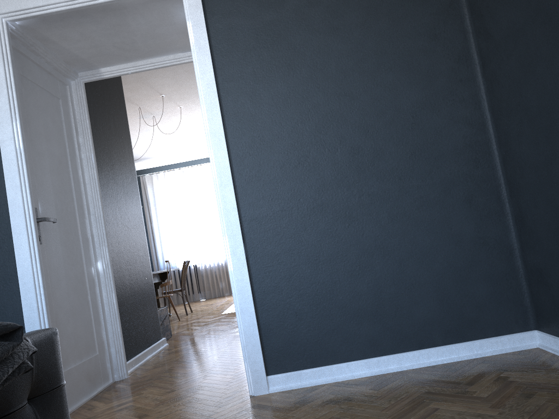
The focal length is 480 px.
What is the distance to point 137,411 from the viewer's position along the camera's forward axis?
252 cm

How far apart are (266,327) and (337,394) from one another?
49 centimetres

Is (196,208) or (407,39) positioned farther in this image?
(196,208)

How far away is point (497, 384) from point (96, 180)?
2.86 meters

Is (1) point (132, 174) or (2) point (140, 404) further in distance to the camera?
(1) point (132, 174)

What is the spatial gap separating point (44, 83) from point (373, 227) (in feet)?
7.58

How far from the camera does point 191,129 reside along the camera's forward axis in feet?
27.0

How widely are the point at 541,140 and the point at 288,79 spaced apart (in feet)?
4.05

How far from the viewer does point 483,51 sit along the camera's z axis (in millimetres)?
2435

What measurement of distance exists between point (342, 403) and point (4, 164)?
207 cm

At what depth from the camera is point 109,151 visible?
406 centimetres

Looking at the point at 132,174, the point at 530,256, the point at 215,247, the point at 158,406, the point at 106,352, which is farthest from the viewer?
the point at 215,247

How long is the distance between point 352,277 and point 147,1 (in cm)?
194

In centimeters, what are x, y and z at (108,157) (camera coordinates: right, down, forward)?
(-141, -50, 401)

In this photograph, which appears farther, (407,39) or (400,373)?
(407,39)

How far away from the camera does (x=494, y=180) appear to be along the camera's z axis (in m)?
2.46

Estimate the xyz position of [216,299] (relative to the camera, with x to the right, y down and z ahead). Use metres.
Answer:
(-1.21, 1.59, 9.34)

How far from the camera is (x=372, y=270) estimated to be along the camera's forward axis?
96.7 inches

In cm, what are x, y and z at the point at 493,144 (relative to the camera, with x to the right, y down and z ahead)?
(110, -37, 248)

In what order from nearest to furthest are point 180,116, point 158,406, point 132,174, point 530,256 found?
point 530,256 → point 158,406 → point 132,174 → point 180,116

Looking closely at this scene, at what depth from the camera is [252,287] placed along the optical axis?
2.47 m

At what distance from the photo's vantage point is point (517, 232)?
242 centimetres

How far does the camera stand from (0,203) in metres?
2.55
